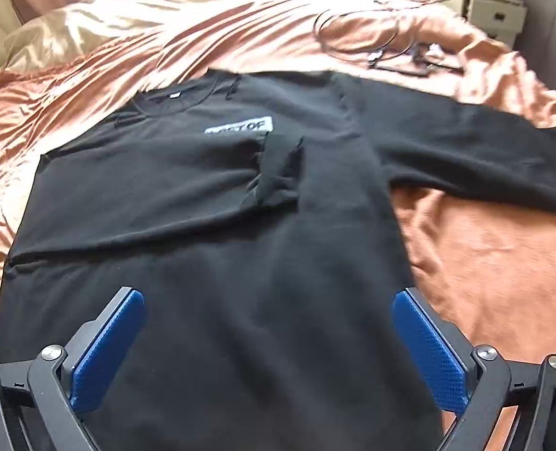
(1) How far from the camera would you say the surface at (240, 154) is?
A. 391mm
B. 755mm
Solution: A
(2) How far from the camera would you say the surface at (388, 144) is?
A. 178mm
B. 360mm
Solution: B
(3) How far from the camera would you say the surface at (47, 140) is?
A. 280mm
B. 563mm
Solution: B
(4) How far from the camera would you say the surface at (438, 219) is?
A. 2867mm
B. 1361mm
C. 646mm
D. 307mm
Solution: D
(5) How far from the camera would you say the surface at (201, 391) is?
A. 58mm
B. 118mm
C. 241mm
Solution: C
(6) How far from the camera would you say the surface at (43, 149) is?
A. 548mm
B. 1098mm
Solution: A
